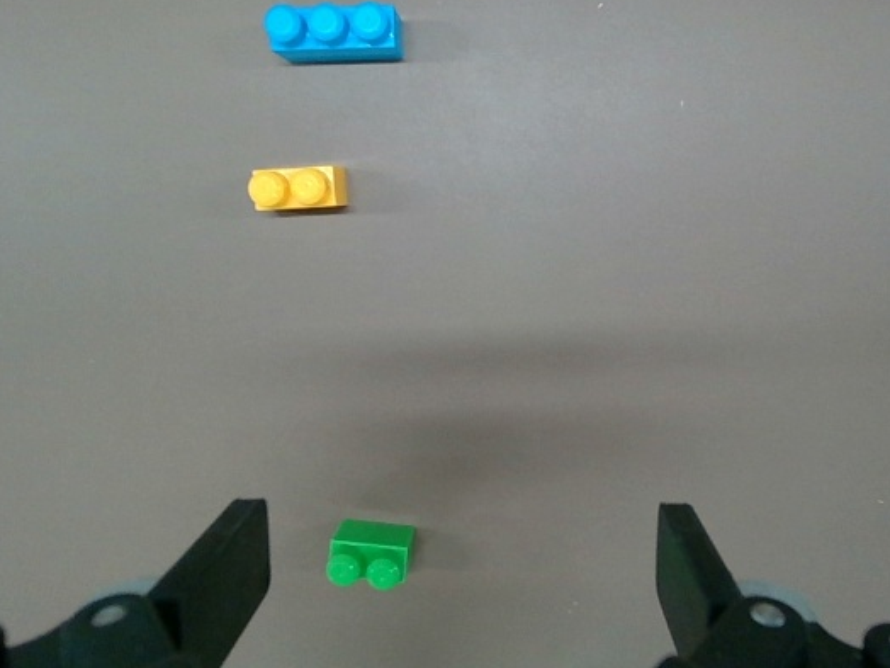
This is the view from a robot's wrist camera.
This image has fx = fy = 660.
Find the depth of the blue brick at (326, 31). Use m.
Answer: 0.478 metres.
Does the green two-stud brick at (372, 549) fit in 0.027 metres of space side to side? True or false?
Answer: False.
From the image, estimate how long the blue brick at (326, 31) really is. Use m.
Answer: 0.096 metres.
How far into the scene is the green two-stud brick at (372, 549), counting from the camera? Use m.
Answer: 0.526 metres.
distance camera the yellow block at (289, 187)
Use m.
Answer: 0.493 metres.
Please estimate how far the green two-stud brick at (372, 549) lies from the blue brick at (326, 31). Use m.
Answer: 0.402 metres.
